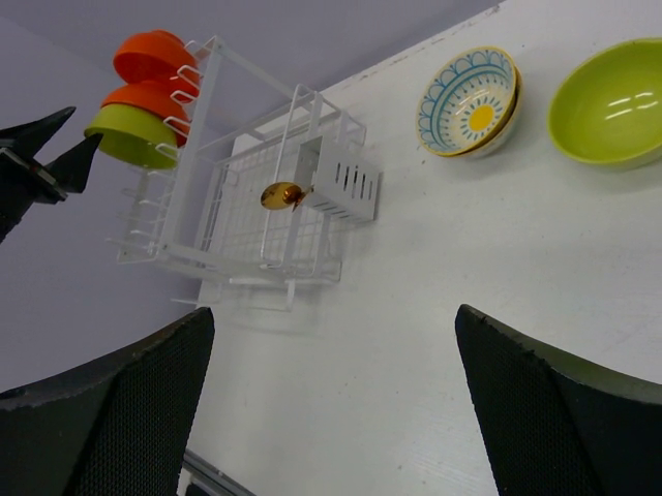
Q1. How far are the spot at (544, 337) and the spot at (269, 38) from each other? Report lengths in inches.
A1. ~24.3 inches

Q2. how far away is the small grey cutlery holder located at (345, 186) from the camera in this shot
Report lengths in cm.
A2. ~53.7 centimetres

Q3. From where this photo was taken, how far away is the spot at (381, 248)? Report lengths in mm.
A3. ~557 millimetres

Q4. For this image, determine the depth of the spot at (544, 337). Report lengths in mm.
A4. ~380 millimetres

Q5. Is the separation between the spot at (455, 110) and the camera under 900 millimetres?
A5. yes

